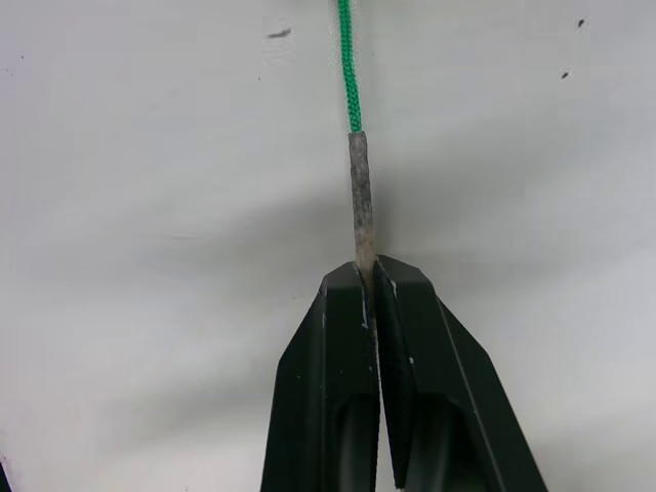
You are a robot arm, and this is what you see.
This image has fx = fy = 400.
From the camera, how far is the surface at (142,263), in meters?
The depth is 0.103 meters.
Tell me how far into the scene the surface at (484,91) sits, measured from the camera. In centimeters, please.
10.6 centimeters, roughly.
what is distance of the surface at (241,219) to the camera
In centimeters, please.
The depth is 10.3 centimeters.
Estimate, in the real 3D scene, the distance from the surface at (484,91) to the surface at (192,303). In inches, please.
Around 3.7 inches, point to point.
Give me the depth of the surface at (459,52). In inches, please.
Around 4.2 inches.
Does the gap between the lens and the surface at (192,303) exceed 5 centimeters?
yes
